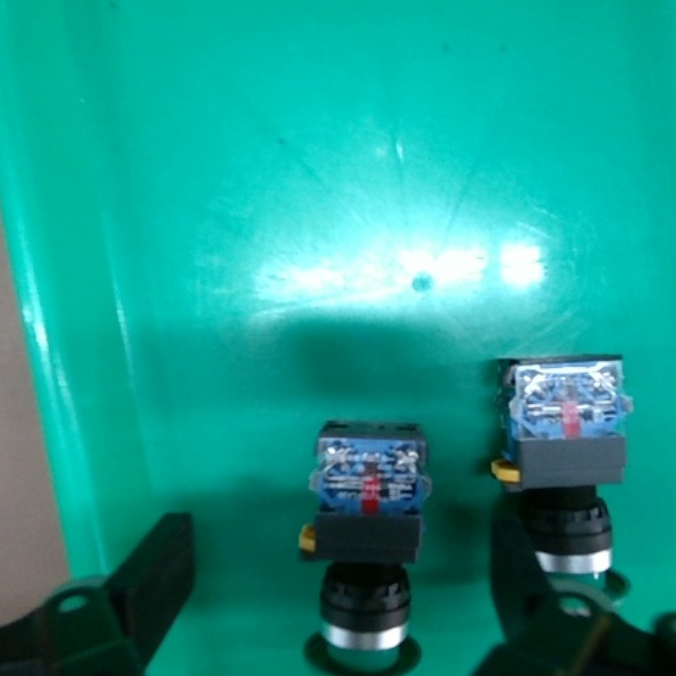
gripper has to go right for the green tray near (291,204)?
no

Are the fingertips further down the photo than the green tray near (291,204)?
yes

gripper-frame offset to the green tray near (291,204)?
left: 2.1 cm, up: 10.0 cm and forward: 4.1 cm

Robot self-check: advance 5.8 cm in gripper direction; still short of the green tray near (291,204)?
no

